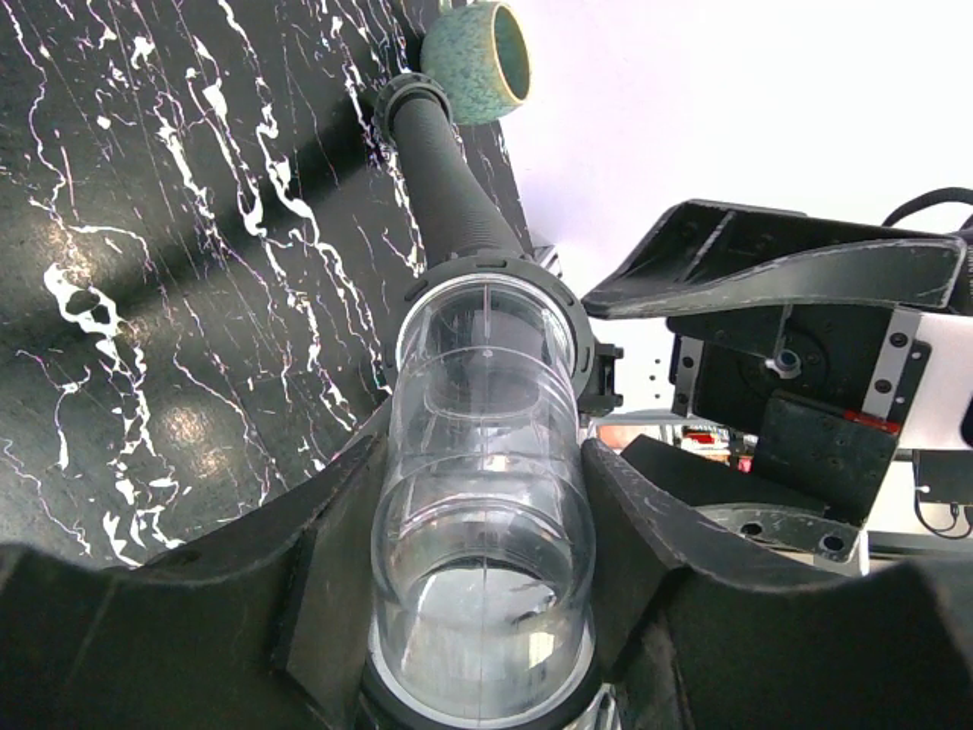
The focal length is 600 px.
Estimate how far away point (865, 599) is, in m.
0.043
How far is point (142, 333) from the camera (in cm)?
32.2
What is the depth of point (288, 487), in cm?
41.0
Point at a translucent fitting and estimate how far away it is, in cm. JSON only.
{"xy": [481, 531], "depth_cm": 10.5}
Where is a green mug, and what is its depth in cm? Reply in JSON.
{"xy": [475, 49], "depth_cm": 53.9}
